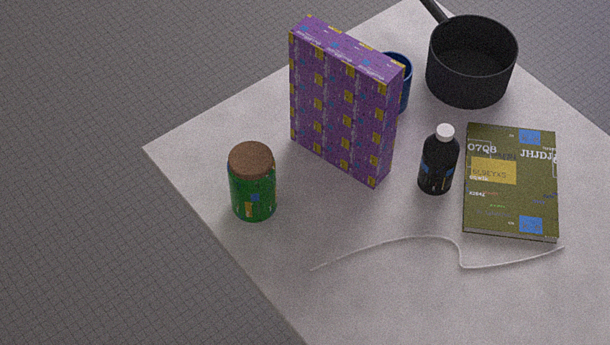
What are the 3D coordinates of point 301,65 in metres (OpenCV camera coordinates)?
(-0.007, -0.180, 1.381)

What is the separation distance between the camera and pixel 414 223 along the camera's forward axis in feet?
4.773

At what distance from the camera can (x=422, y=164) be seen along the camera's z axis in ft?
4.755

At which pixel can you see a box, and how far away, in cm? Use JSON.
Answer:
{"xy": [343, 100], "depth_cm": 137.0}

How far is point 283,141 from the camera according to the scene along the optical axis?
1.563 meters

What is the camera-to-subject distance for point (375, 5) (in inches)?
110.12

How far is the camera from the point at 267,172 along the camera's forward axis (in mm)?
1356

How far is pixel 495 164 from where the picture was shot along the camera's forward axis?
151.0cm

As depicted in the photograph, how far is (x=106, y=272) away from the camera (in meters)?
2.184

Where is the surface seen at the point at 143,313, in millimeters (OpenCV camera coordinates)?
(-414, 360, 2113)

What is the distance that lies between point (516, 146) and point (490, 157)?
0.055m

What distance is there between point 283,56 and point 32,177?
86.3 centimetres

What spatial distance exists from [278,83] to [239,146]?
0.312 m

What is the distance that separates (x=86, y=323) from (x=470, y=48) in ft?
3.838

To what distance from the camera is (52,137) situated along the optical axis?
245.4cm

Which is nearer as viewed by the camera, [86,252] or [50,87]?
[86,252]

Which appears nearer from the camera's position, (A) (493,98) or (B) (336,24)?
(A) (493,98)

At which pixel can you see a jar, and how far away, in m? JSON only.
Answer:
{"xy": [252, 181], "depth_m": 1.355}
